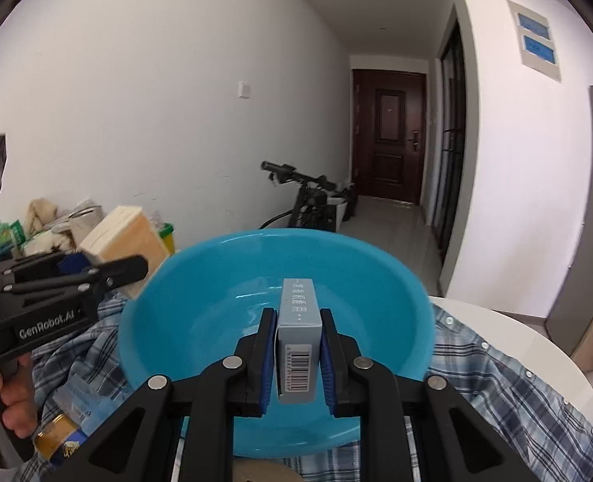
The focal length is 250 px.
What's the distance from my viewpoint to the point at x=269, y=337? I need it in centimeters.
9.0 cm.
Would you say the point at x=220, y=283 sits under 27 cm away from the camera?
No.
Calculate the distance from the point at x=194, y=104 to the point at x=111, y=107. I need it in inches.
16.0 in.
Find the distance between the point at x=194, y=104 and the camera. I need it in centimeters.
88.4 cm.
